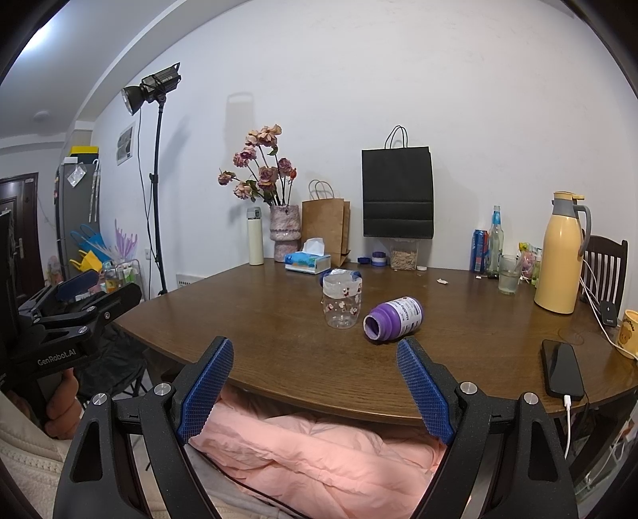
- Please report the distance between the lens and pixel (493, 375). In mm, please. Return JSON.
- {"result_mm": 260}
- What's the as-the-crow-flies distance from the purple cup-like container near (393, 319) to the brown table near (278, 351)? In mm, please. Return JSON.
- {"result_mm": 189}
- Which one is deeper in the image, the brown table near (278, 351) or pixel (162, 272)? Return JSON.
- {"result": "pixel (162, 272)"}
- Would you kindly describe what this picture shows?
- A wide-angle view shows two black gripper fingers with blue pads in front of a brown wooden table holding a purple container, a clear jar, a vase of flowers, paper bags, a yellow thermos and other items against a white wall.
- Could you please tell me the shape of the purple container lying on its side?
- Roughly cylindrical
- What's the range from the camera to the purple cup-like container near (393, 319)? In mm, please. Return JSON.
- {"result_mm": 369}
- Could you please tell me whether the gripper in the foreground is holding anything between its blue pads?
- No, it is empty.
